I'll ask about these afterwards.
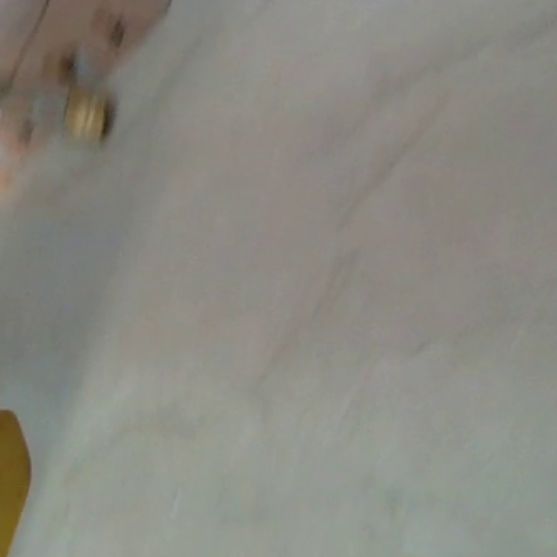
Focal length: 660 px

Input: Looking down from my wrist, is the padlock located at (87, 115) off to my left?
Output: yes
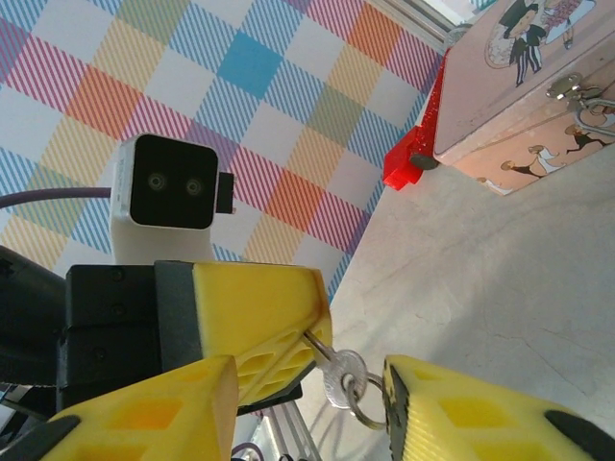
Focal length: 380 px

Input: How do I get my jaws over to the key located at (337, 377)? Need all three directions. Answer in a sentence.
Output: My fingers reach the key located at (337, 377) once I move 8 mm right, 7 mm down and 5 mm forward.
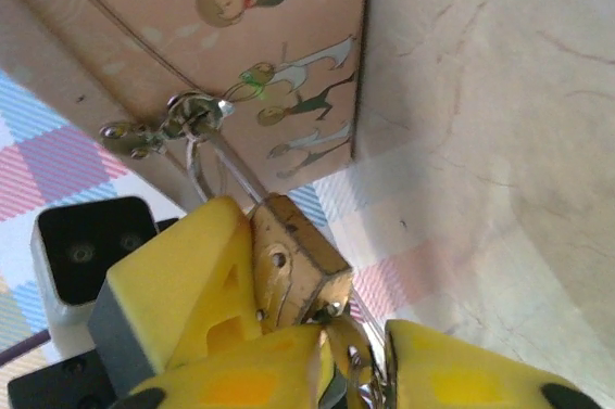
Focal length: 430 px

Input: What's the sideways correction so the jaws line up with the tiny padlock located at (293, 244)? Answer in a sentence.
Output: Centering the tool tip on the tiny padlock located at (293, 244) calls for a sideways translation of 12 mm left.
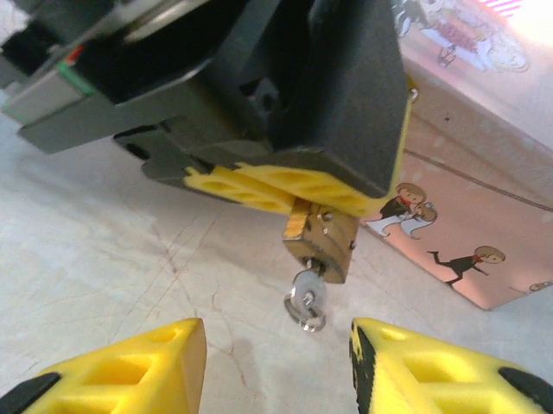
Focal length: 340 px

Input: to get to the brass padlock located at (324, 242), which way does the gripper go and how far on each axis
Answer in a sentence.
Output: From the current fingertip position, the brass padlock located at (324, 242) is reached by moving 14 mm right, 19 mm up and 18 mm forward.
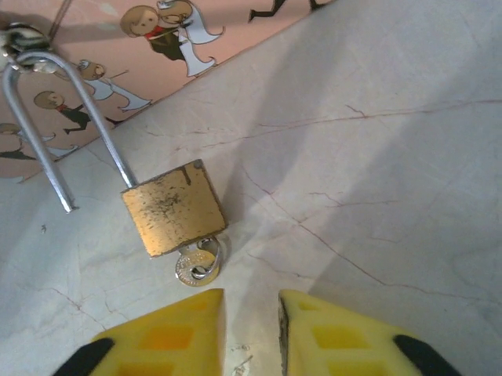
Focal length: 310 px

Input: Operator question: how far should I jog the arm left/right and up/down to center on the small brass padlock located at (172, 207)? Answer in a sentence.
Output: For a straight-on approach to the small brass padlock located at (172, 207), shift the end effector 26 mm left and 22 mm up.
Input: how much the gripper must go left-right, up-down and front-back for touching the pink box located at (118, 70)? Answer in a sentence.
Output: The arm brings its fingertips to the pink box located at (118, 70) by translating the gripper 53 mm left, 61 mm up and 61 mm forward.
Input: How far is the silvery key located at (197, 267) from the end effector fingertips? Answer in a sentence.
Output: From the end effector fingertips to the silvery key located at (197, 267) it is 27 mm.
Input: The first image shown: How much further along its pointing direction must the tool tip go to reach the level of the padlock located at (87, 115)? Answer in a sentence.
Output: The forward distance from the fingertips along the gripper's axis to the padlock located at (87, 115) is 340 mm.
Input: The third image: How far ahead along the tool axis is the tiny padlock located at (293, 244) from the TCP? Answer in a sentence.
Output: The forward offset of the tiny padlock located at (293, 244) from the gripper's fingertips along the tool axis is 6 mm.
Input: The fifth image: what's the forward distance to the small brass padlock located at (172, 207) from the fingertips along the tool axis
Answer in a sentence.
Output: Projected onto the approach axis, the distance from the fingertips to the small brass padlock located at (172, 207) comes to 21 mm.
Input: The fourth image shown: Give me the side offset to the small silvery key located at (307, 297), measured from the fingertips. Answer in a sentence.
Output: Taken left-right from the claw, the small silvery key located at (307, 297) is located 9 mm right.
